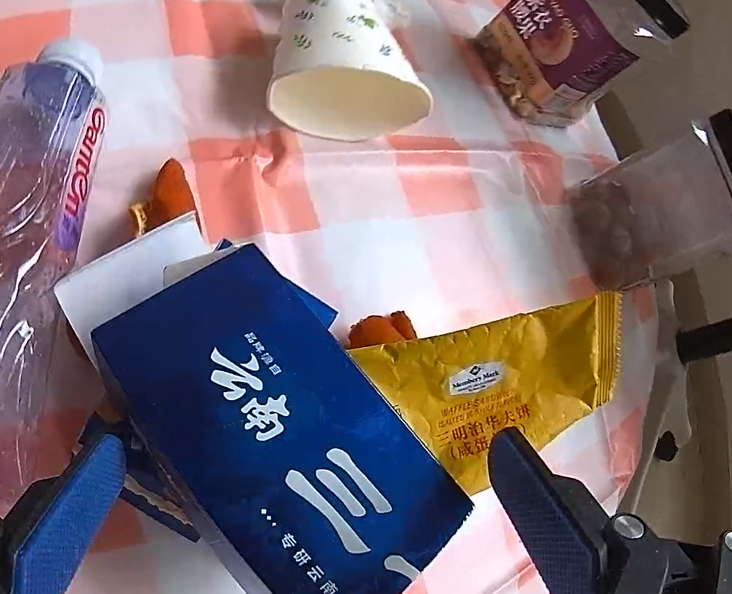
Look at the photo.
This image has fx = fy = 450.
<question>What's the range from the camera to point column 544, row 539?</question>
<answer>8.2cm</answer>
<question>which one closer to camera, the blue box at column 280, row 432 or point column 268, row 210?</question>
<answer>the blue box at column 280, row 432</answer>
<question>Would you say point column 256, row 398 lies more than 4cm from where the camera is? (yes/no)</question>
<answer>yes</answer>
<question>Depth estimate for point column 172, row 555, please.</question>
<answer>14.2cm</answer>
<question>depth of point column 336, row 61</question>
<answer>18.8cm</answer>
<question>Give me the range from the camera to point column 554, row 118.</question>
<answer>33.3cm</answer>
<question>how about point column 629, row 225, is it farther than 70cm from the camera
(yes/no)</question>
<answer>no</answer>
